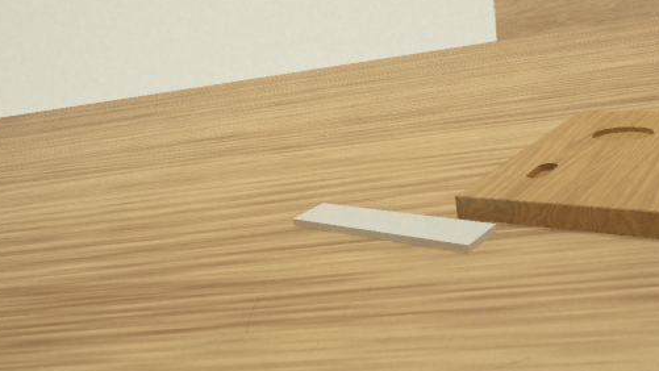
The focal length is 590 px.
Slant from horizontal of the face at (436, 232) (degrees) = 0°
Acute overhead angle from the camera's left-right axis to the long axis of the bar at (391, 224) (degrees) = 42°
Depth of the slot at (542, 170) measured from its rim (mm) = 4 millimetres
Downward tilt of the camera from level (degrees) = 16°
